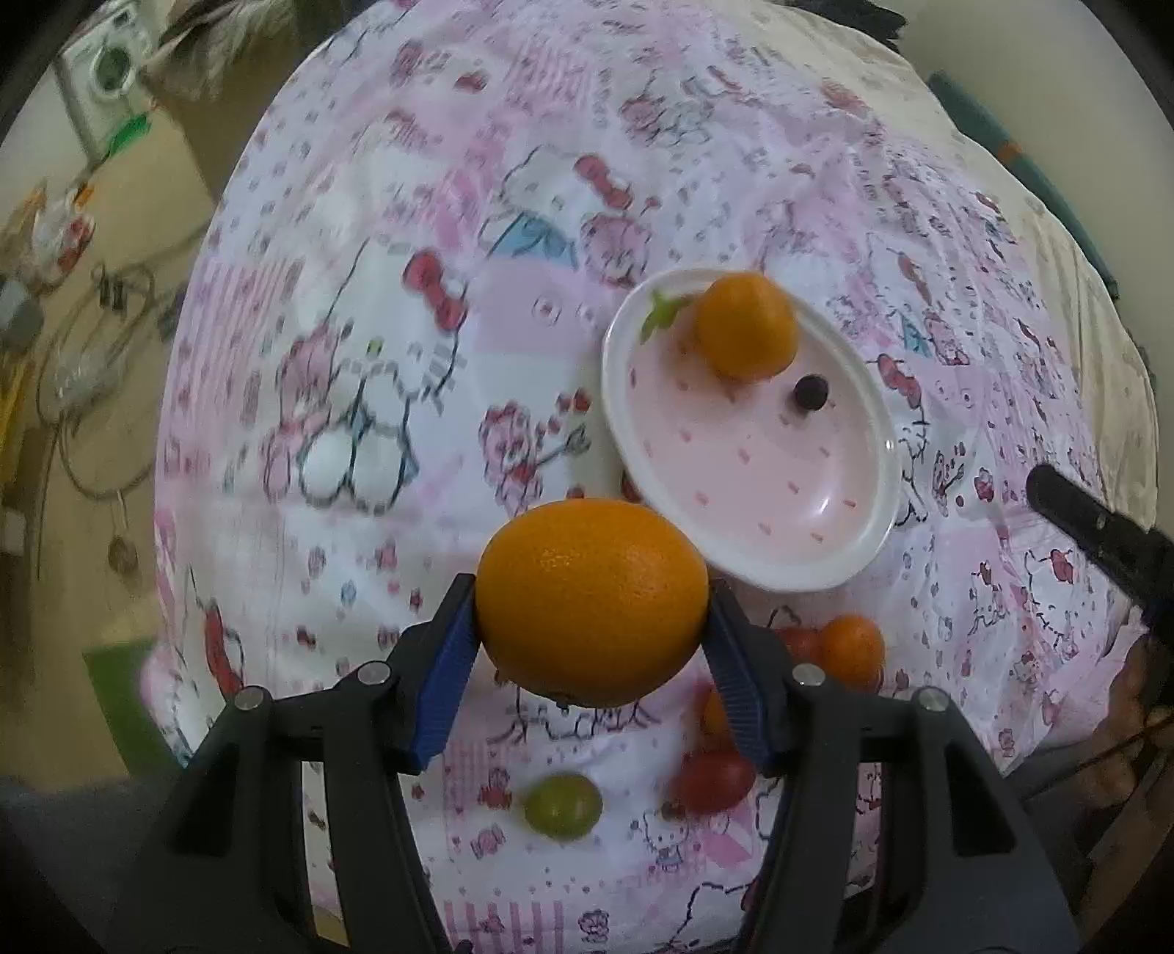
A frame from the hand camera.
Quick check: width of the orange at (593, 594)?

About 0.056 m.

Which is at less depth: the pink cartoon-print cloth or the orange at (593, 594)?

The orange.

